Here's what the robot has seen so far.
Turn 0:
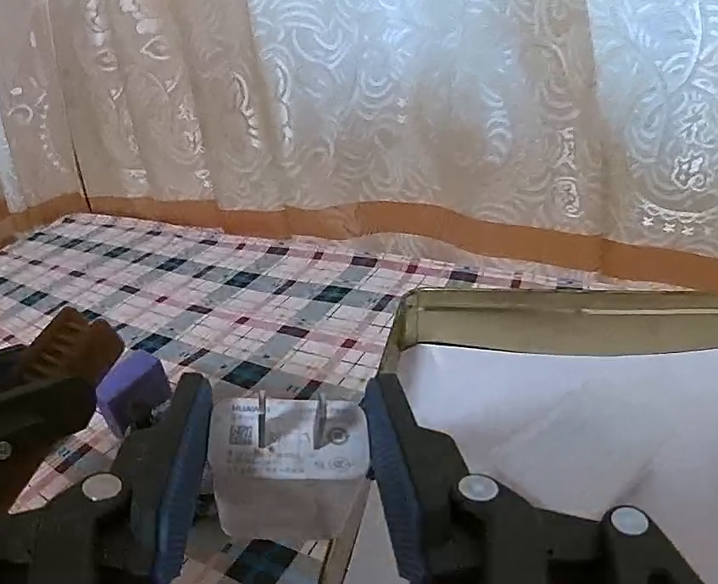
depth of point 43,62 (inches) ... 19.7
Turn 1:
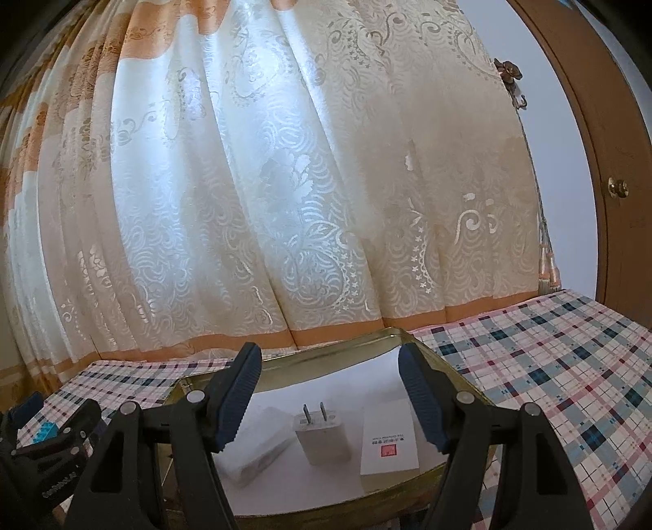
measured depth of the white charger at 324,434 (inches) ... 6.4
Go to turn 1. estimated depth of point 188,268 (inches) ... 16.0
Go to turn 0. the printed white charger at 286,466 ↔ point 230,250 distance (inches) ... 15.3
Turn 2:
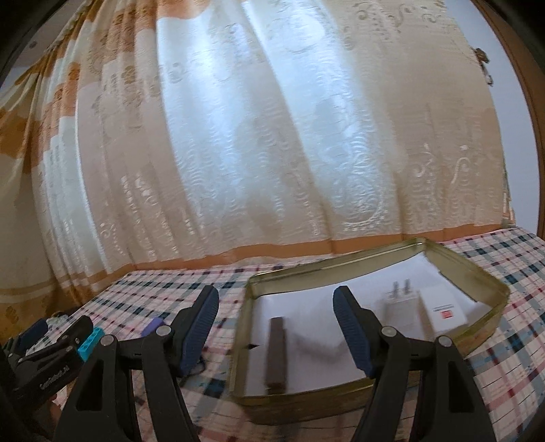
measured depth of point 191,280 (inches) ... 17.3
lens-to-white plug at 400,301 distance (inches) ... 6.6
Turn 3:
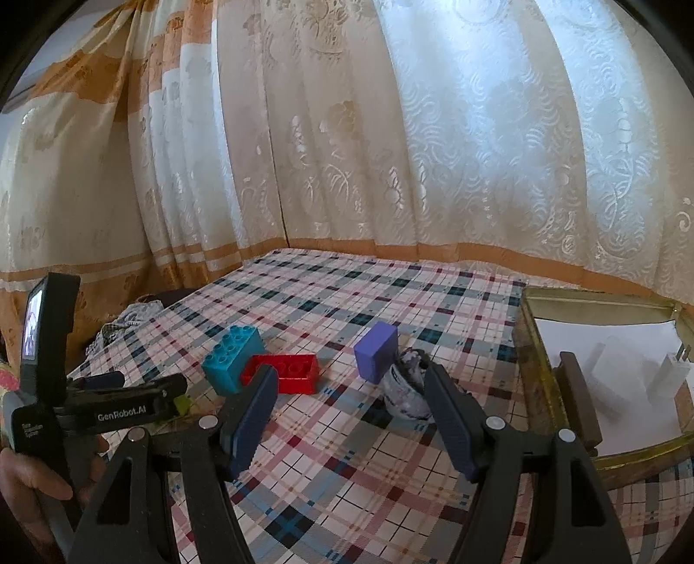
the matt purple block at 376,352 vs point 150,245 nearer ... matt purple block at 376,352
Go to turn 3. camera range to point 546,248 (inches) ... 12.2
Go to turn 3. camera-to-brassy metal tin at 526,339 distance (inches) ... 7.5
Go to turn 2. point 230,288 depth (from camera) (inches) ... 14.8
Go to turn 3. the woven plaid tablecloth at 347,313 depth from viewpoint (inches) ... 13.0
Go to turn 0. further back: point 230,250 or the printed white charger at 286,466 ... point 230,250
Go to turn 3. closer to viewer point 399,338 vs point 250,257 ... point 399,338
